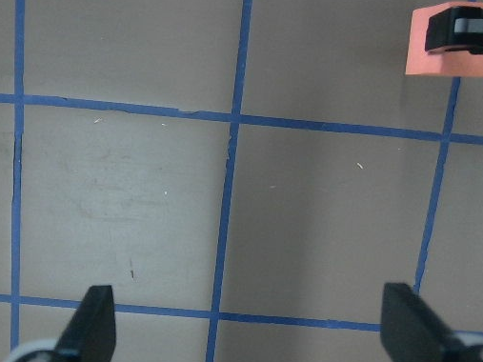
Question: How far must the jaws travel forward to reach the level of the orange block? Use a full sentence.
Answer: The forward offset of the orange block from the gripper's fingertips along the gripper's pointing direction is 29.6 cm.

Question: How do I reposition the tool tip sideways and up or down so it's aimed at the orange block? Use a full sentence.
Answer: Aligning the claw with the orange block in the gripper's frame takes 18.0 cm to the right and 9.6 cm up.

